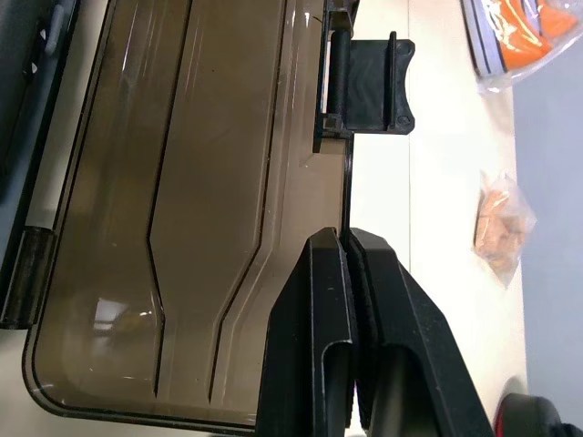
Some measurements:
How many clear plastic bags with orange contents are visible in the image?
There are two clear plastic bags with orange contents.

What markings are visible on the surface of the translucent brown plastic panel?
Long, dark ridges or grooves

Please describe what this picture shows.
The picture shows a translucent brown plastic panel with a black latch-like part on a pale surface, with black gripper jaws in the foreground and clear plastic bags holding orange items to the right.

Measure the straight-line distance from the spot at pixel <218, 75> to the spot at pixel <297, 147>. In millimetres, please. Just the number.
42

